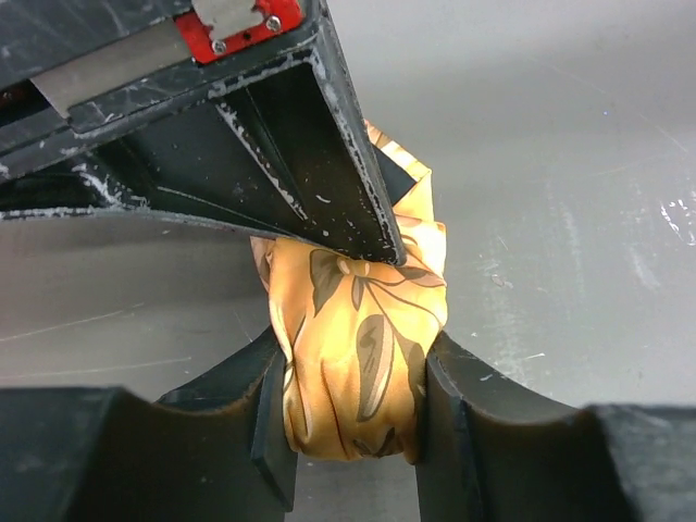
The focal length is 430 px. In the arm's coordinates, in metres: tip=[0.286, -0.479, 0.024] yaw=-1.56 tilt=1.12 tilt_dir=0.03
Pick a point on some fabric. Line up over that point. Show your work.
Fabric: at (356, 323)
Where the gripper would land: (356, 316)
Offset right in the image ~ 0.002 m
Offset up in the image ~ -0.008 m
Image right, in the arm's axes = (cos(yaw), sin(yaw)) = (cos(-1.56), sin(-1.56)) = (0.011, -1.000)
Image up, in the arm's axes = (-sin(yaw), cos(yaw)) = (1.000, 0.011)
Move = offset right * image right + offset up * image up = 0.002 * (0.011, -1.000) + (-0.008) * (1.000, 0.011) = (-0.008, -0.002) m
New position = tip + move = (0.286, -0.479) + (-0.008, -0.002) = (0.278, -0.481) m
Length of the move = sqrt((-0.008)**2 + (-0.002)**2) = 0.008 m
Already lined up (within 0.02 m)? 0.008 < 0.02, so yes
